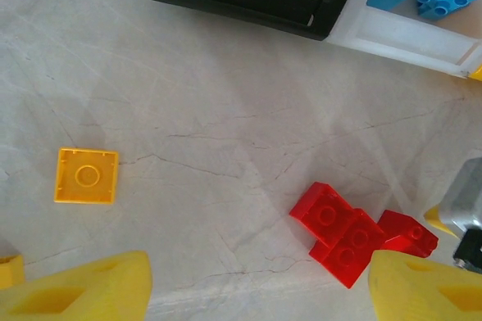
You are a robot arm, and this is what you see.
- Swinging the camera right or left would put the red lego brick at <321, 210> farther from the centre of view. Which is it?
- left
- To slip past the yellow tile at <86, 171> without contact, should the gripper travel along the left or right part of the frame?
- right
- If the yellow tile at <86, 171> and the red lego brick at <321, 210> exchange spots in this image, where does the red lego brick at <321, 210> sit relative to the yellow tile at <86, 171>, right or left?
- left
